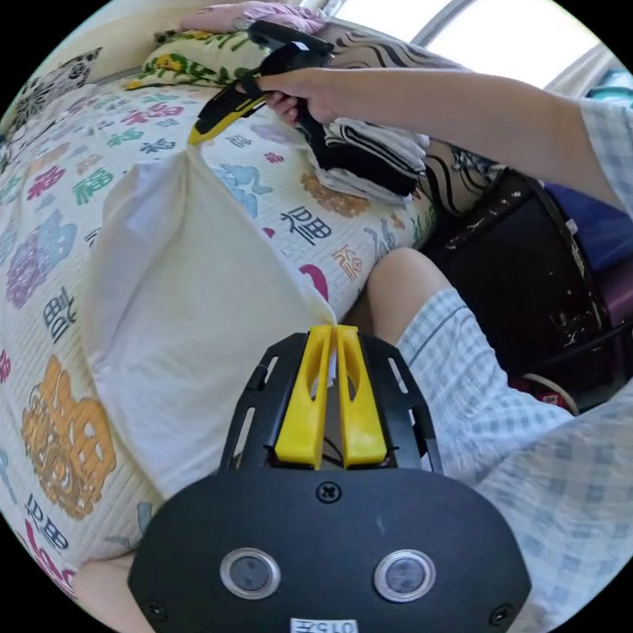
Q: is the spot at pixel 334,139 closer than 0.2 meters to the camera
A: No.
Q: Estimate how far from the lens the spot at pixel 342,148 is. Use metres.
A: 0.405 meters.
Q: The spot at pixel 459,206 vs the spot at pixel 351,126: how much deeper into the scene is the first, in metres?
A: 0.343 meters.
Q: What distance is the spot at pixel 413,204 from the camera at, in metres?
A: 0.656 meters.
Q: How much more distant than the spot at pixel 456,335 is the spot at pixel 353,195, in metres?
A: 0.239 meters.
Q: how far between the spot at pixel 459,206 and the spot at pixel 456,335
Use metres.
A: 0.740 meters.
